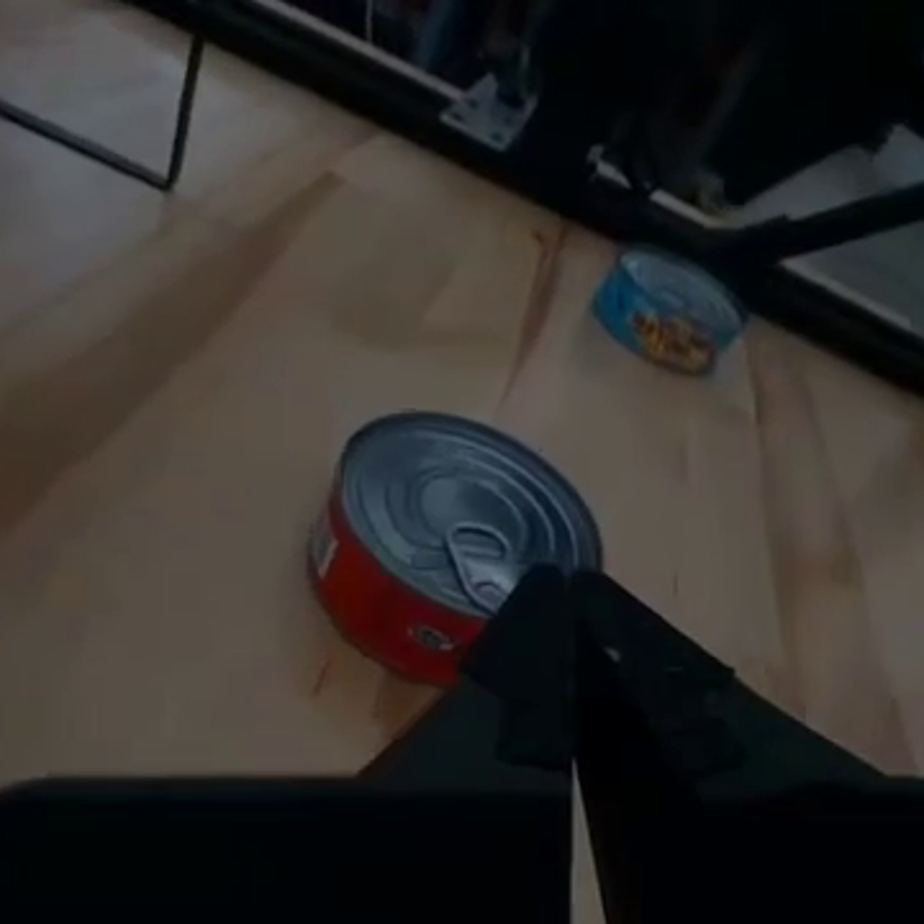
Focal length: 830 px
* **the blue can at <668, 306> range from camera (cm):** 45
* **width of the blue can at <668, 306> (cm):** 8
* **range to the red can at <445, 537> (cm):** 23
